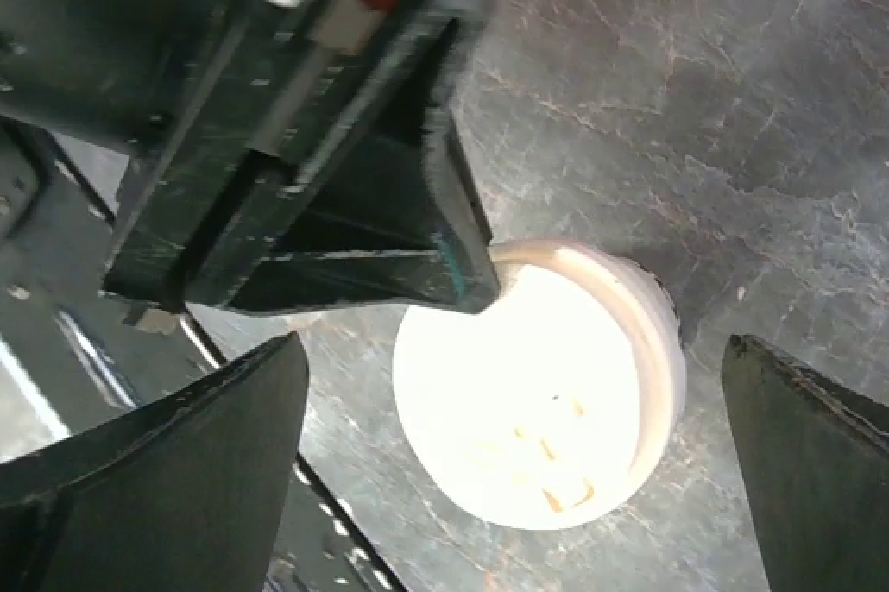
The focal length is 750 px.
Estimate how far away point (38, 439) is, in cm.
45.3
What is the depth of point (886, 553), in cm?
8.4
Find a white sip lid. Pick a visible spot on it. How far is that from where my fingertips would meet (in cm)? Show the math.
Where the fingertips would meet: pixel (513, 351), depth ≈ 15.0 cm
White sip lid: pixel (537, 384), depth ≈ 21.5 cm
Forward = object depth - fingertip depth = 21.5 - 15.0 = 6.5 cm
Right of the fingertips ≈ 0.6 cm
Down from the fingertips ≈ 1.7 cm
Distance = √(forward² + right² + down²) = √(6.5² + 0.6² + 1.7²) = 6.7 cm
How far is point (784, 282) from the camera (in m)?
0.302
